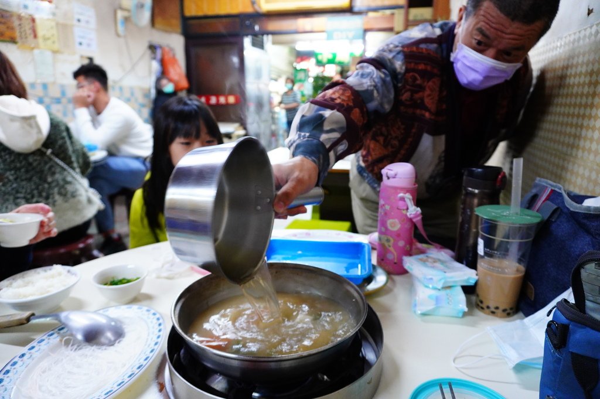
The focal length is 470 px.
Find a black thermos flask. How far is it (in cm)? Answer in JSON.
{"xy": [471, 198], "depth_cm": 77.5}
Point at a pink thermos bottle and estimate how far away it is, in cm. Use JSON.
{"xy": [396, 216], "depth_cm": 79.8}
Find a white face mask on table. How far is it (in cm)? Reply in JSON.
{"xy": [518, 338], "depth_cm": 62.4}
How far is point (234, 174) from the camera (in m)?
0.618
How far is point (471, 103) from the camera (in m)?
0.972
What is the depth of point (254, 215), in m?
0.638
